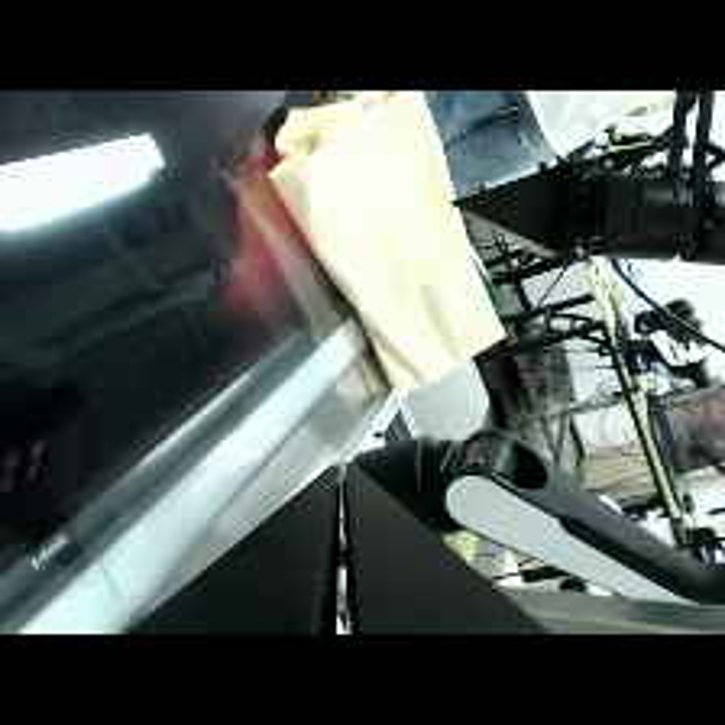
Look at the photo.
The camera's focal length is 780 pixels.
What is the distance between the camera and the spot at pixel <244, 150>?
73.5 centimeters or so.
What's the camera's distance to the spot at pixel <43, 432>?
43.7 centimeters or so.
Let me know the depth of the spot at pixel <244, 428>.
Somewhere near 61.5 centimeters.
Along the viewing direction, how far away is the spot at pixel <626, 338>?
Somewhere near 274.1 centimeters.
please estimate depth for the spot at pixel <202, 279>
It's roughly 61.8 centimeters from the lens.
